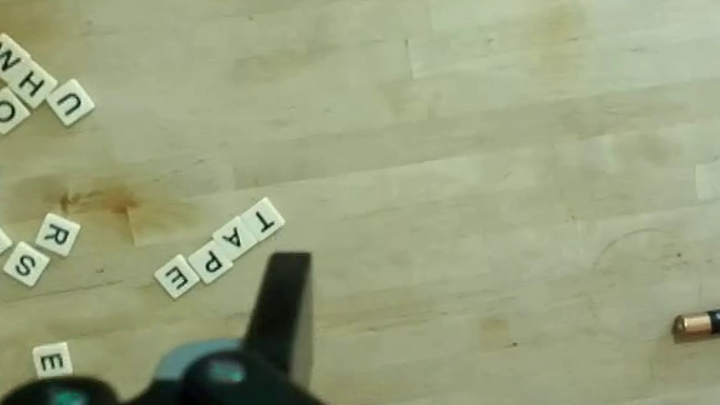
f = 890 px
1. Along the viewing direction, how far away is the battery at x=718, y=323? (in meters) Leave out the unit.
0.520
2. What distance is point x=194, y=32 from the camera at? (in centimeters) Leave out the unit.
47.7
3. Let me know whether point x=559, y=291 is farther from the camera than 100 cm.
No
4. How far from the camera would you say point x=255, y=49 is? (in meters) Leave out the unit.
0.481
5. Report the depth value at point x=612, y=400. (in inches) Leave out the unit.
21.0
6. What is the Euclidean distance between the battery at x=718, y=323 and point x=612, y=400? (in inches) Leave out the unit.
3.0
